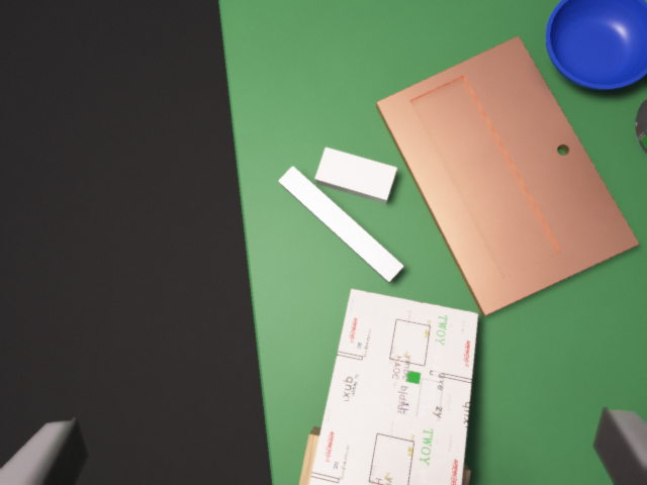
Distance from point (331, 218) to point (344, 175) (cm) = 3.4
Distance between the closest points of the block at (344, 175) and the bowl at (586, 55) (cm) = 13.4
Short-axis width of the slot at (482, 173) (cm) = 4.5
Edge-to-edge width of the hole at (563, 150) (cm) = 0.9
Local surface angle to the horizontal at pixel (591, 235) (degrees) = 0
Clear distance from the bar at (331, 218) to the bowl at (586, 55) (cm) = 17.8
